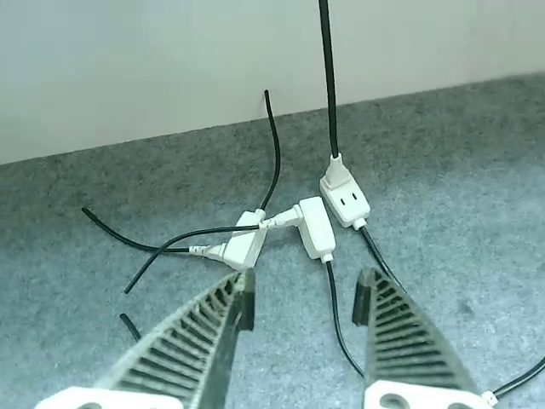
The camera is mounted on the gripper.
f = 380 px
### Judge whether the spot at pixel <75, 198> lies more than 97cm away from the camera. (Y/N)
N

